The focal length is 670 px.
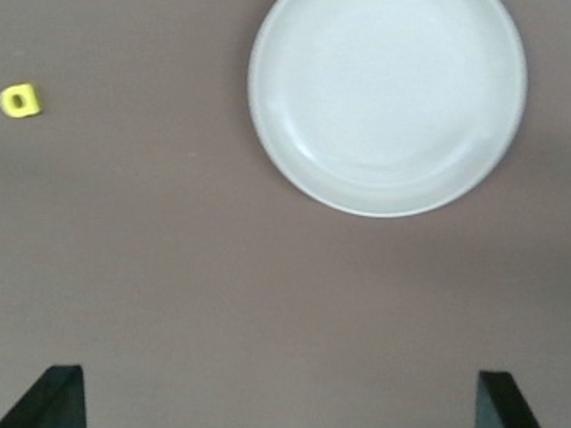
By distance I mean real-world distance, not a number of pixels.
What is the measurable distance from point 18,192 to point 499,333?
0.413 meters

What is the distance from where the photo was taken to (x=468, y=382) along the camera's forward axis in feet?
1.925

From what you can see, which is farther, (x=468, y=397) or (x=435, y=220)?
(x=468, y=397)

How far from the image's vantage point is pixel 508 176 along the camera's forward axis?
1.694 ft

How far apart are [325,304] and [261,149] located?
144mm

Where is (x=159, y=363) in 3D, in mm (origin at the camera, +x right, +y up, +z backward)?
(-108, -127, -602)

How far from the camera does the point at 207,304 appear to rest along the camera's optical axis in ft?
1.892

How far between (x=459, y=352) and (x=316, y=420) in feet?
0.463

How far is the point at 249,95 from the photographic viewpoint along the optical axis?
0.507 metres

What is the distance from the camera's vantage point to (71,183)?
1.787ft

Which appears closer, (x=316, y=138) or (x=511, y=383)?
(x=511, y=383)

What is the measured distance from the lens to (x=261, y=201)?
53.9 cm

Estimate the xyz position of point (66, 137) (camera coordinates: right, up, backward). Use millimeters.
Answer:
(-171, 61, -530)

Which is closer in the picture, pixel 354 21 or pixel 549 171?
pixel 354 21

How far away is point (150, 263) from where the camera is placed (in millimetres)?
566

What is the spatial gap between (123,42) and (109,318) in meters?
0.236

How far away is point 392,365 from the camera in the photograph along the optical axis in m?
0.586

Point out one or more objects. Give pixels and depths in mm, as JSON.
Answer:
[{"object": "beige plate", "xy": [389, 81], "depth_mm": 492}]
